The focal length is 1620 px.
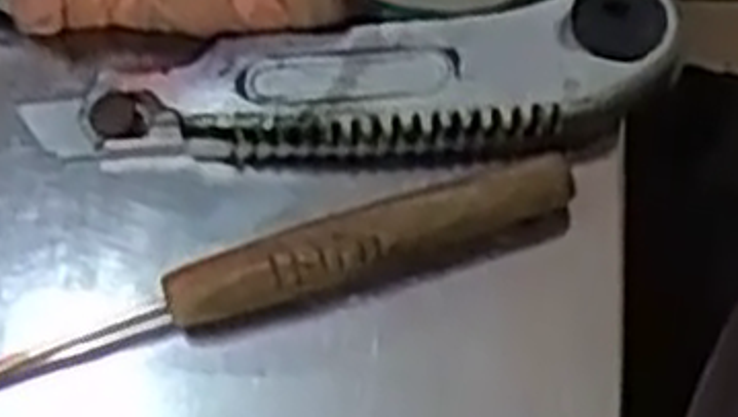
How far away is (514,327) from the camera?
1.289 ft

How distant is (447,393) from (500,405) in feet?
0.043

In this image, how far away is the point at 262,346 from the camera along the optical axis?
0.390 metres

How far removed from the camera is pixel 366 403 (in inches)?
15.00

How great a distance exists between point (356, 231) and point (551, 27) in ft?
0.234

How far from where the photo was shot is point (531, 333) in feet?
1.290

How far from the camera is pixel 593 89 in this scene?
397 mm

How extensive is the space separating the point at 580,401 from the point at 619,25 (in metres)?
0.095

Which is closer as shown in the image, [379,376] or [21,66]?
[379,376]

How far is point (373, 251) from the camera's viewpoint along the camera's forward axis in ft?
1.264

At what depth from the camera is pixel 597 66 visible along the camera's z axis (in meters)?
0.397

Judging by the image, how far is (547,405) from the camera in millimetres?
385

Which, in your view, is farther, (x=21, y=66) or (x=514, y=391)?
(x=21, y=66)

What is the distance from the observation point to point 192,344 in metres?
0.396

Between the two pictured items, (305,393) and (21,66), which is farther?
(21,66)

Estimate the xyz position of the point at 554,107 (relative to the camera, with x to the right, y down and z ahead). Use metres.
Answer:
(0.045, -0.025, 0.397)

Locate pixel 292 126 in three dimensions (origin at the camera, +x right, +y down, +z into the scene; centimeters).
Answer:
(-1.9, -2.0, 40.3)

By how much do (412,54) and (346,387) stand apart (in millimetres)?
84

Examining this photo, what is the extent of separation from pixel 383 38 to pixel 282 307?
71mm

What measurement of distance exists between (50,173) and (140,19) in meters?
0.045

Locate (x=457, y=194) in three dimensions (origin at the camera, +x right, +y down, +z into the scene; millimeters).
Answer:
(21, -3, 385)
